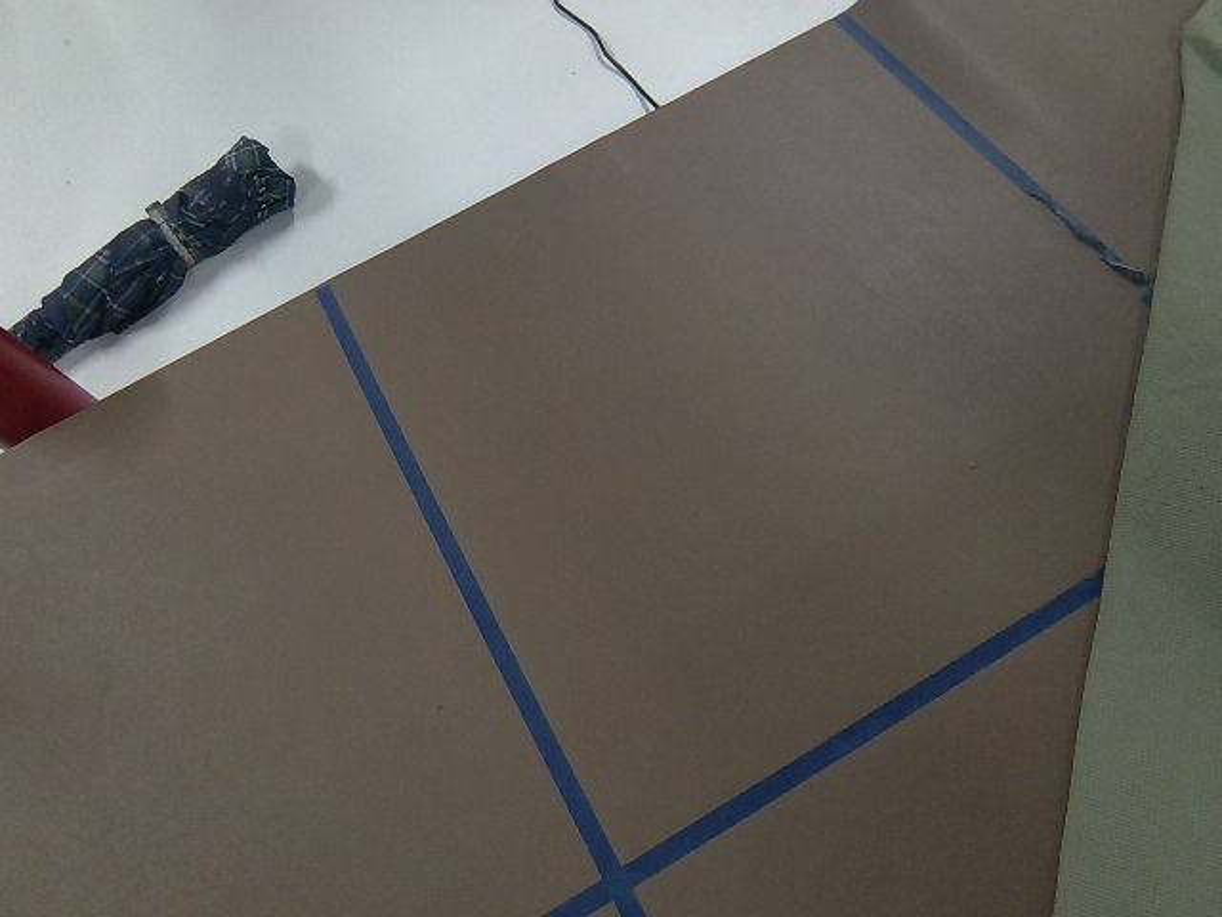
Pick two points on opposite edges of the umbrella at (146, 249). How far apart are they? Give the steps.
Physical size ≈ 5.7 cm
Endpoints: (130, 227), (176, 288)
Size in the image = √((176 − 130)² + (288 − 227)²) = 76 px
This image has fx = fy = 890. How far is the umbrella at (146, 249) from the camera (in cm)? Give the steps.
Distance from the camera = focal length × physical size ÷ size in the image = 890 × 5.7 ÷ 76 = 66.8 cm
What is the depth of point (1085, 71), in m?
0.562
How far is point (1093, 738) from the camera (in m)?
0.396
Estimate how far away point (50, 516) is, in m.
0.526
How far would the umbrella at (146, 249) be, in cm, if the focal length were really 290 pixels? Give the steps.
Distance from the camera = focal length × physical size ÷ size in the image = 290 × 5.7 ÷ 76 = 21.8 cm
